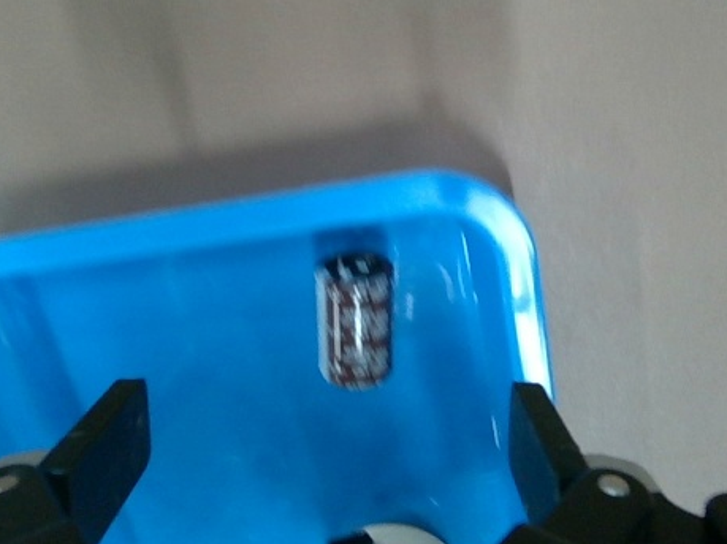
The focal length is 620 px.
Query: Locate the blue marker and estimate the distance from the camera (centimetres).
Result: I can't spot any blue marker.
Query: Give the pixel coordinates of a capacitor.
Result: x=355, y=317
